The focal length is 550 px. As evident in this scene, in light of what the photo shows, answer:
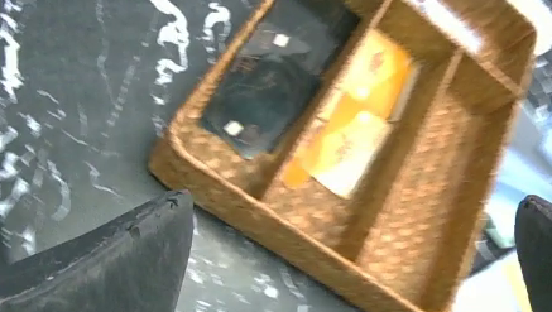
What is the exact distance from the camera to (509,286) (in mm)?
503

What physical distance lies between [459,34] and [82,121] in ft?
1.288

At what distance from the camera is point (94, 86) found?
432mm

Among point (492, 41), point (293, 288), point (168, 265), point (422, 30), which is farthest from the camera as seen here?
point (492, 41)

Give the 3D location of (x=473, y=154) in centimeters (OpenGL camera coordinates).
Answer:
(20.0, 0.1, -53.2)

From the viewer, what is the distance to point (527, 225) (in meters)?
0.132

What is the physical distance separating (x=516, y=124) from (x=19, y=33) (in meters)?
0.469

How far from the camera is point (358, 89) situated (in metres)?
0.505

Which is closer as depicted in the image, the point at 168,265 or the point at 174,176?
the point at 168,265

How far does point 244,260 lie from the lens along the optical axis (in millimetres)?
433

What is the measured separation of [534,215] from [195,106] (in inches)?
13.94

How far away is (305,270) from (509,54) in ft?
1.132

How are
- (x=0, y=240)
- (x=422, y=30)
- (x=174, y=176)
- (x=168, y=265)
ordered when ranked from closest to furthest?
(x=168, y=265) < (x=0, y=240) < (x=174, y=176) < (x=422, y=30)

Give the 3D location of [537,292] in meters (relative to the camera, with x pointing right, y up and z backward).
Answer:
(0.062, -0.033, -0.123)

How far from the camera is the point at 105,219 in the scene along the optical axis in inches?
16.06

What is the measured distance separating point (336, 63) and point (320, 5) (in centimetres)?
6.5

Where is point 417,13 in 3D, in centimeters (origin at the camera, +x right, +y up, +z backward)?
(13.3, 13.4, -49.4)

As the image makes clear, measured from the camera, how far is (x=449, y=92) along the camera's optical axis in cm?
55.4

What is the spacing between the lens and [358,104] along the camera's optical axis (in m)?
0.499

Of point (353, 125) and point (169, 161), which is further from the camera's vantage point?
point (353, 125)

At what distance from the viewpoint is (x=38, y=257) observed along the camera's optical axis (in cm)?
10.5

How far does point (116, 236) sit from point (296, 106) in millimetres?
372

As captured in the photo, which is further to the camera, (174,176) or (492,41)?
(492,41)
